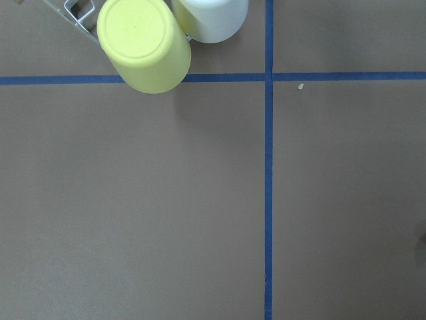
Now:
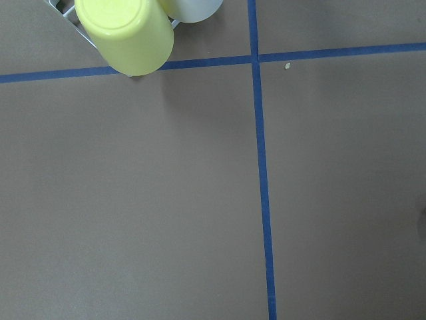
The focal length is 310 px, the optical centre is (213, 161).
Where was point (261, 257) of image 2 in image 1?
[261, 272]
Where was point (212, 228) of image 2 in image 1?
[214, 241]
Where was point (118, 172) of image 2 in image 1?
[125, 181]
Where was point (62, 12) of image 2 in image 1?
[76, 17]
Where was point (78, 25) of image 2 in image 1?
[92, 31]
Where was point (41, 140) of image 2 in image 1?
[50, 145]
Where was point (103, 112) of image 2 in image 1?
[113, 121]
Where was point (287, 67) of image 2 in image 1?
[300, 88]
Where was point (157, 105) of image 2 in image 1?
[167, 117]
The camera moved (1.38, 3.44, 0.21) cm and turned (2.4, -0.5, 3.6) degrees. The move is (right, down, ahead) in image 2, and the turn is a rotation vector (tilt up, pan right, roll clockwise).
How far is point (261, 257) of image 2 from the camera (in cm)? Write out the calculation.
Same point in image 1: (261, 272)
Lens distortion: small
With the camera's turn undone = (261, 272) rotated by (-2.4, 0.5, -3.6) degrees = (272, 284)
Shift in y = 284 − 257 = 27 px
Pixels from centre = 284 − 161 = 123 px
Depth = (focal length × move down − pixels from centre × move ahead) ÷ shift = (310 × 3.44 − 123 × 0.21) ÷ 27 = (1066.4 − 25.83) ÷ 27 = 1040.57 ÷ 27 = 38.5 cm
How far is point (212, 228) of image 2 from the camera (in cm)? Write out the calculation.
Same point in image 1: (214, 241)
Lens distortion: small
With the camera's turn undone = (214, 241) rotated by (-2.4, 0.5, -3.6) degrees = (222, 255)
Shift in y = 255 − 228 = 27 px
Pixels from centre = 255 − 161 = 94 px
Depth = (focal length × move down − pixels from centre × move ahead) ÷ shift = (310 × 3.44 − 94 × 0.21) ÷ 27 = (1066.4 − 19.74) ÷ 27 = 1046.66 ÷ 27 = 38.8 cm
